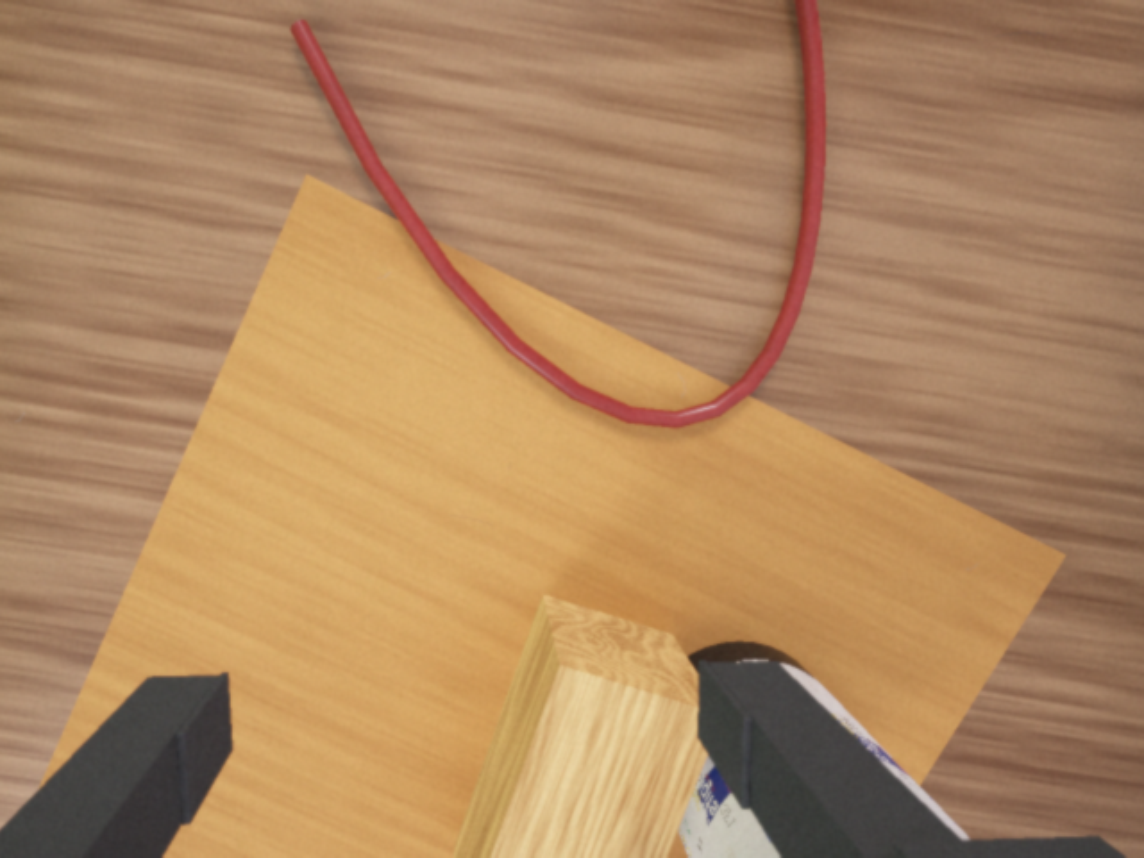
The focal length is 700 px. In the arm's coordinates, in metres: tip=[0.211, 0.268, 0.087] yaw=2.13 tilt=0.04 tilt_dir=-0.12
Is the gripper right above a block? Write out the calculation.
Block: pixel (588, 744)
Where the gripper would land: (471, 534)
Gap right in the picture ≈ 0.034 m
Gap up in the picture ≈ -0.047 m
Picture right, in the arm's axes = (cos(yaw), sin(yaw)) = (cos(2.13), sin(2.13)) = (-0.531, 0.848)
Picture up, in the arm's axes = (-sin(yaw), cos(yaw)) = (-0.848, -0.531)
Move = gap right * picture right + gap up * picture up = 0.034 * (-0.531, 0.848) + (-0.047) * (-0.848, -0.531) = (0.022, 0.054) m
Goal = tip + move = (0.211, 0.268) + (0.022, 0.054) = (0.233, 0.322) m
Distance to move = sqrt(0.022^2 + 0.054^2) = 0.058 m
Lined up (within 0.02 m)? 0.058 >= 0.02, so no
